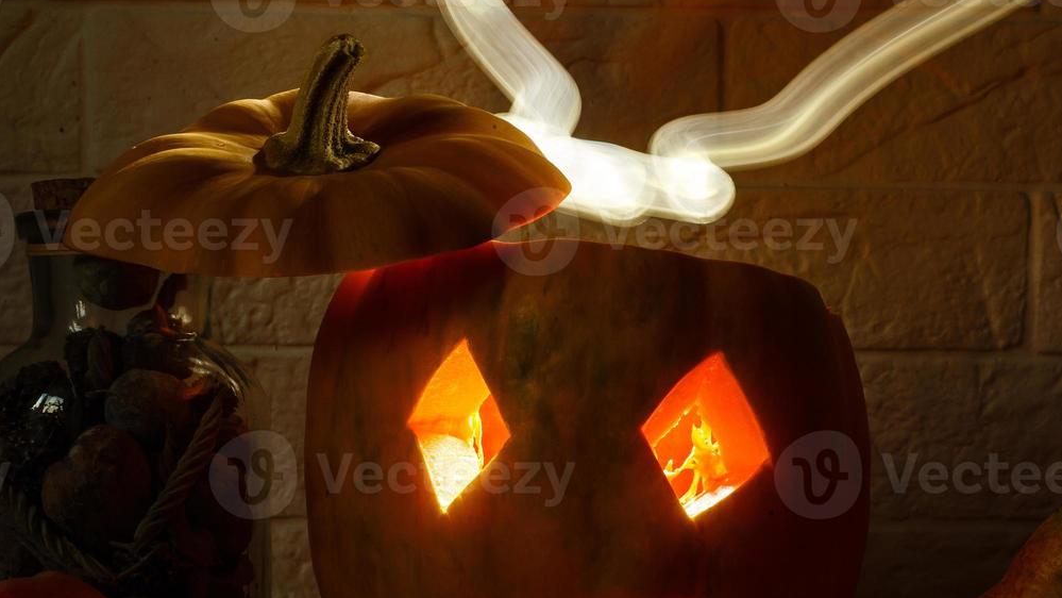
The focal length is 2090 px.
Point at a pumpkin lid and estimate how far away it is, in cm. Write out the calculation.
Location: (319, 184)
Endpoints: (74, 208), (553, 166)
Size in pixels = sqrt((553 - 74)^2 + (208 - 166)^2) = 481 px
Physical size ≈ 14.8 cm
Distance from the camera = focal length * physical size / size in pixels = 2090 * 14.8 / 481 = 64.3 cm
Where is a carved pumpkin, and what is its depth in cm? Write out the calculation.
Location: (622, 511)
Endpoints: (308, 455), (865, 520)
Size in pixels = sqrt((865 - 308)^2 + (520 - 455)^2) = 561 px
Physical size ≈ 17.4 cm
Distance from the camera = focal length * physical size / size in pixels = 2090 * 17.4 / 561 = 64.8 cm
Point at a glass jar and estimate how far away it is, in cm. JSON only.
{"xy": [128, 458], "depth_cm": 64.5}
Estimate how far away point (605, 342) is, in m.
0.634
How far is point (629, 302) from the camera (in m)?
0.638
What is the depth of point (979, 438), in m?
0.833
